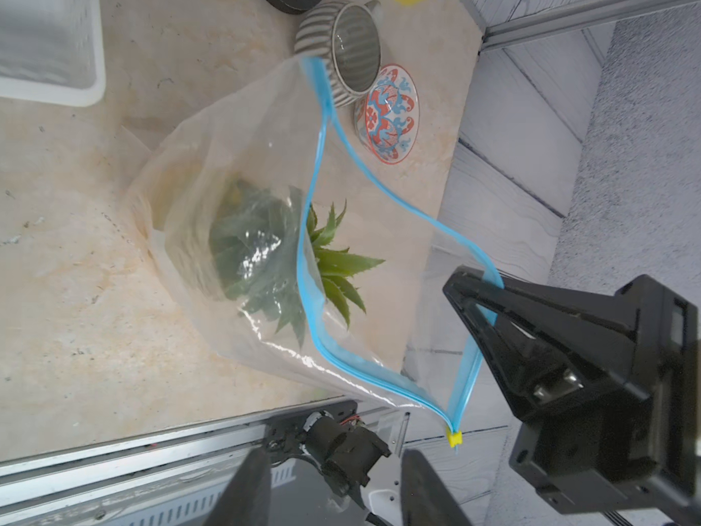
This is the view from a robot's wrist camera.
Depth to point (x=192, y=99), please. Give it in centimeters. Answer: 34.4 cm
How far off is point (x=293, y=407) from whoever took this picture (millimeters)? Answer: 540 mm
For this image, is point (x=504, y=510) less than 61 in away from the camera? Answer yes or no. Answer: yes
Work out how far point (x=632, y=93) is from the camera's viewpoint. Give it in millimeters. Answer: 629 mm
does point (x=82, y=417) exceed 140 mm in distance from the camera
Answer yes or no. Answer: yes
